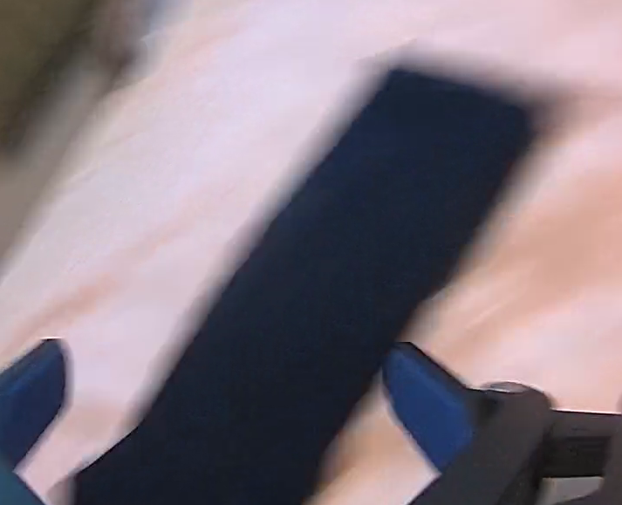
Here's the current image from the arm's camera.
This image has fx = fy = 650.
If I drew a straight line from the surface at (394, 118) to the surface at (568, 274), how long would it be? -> around 11.1 cm
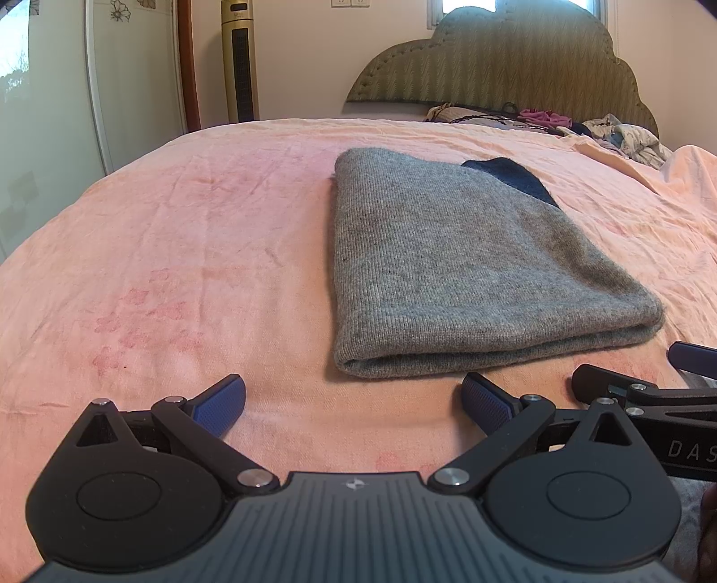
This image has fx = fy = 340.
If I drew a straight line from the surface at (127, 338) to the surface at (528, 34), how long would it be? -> around 186.0 cm
